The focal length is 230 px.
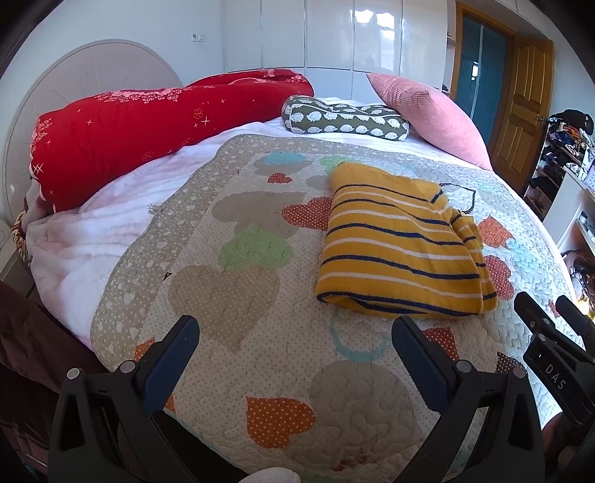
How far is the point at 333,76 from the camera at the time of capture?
1648 millimetres

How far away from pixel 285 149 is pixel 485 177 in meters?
0.606

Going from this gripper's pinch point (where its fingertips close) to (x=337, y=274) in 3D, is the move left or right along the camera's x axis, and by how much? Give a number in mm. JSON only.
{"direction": "right", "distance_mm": 38}

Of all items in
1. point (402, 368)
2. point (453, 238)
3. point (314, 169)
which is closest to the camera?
point (402, 368)

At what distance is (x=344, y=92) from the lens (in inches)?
68.73

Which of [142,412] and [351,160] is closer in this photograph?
[142,412]

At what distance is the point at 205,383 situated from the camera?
0.559 ft

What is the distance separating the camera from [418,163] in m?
0.508

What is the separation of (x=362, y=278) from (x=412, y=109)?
57.7cm

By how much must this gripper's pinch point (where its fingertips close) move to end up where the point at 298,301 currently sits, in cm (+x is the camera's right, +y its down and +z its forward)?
(0.3, 2.0, 10.5)

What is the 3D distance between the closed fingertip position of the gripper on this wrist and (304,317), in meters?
0.096

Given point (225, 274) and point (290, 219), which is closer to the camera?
point (225, 274)

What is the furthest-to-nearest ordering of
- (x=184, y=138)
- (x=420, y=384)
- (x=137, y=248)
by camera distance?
(x=184, y=138)
(x=137, y=248)
(x=420, y=384)

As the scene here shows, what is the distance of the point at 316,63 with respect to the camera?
62.57 inches

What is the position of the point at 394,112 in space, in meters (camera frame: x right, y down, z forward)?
(0.324, -0.450, 0.600)

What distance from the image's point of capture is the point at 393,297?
0.621 feet

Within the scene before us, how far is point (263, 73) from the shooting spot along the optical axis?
1034mm

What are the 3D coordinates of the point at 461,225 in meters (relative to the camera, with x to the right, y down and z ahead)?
(0.233, -0.033, 0.258)

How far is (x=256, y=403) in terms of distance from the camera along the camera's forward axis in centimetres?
16.2

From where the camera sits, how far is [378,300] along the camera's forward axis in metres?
0.193

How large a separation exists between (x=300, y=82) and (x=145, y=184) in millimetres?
1233

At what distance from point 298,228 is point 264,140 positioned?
1.196 ft

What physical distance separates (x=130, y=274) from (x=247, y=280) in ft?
0.551

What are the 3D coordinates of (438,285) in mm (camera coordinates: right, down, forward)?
(145, 37, 197)

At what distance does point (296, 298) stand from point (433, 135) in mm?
657

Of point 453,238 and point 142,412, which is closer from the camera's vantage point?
point 142,412

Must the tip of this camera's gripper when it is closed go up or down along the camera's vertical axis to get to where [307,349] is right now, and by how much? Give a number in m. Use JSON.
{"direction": "down", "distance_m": 0.058}
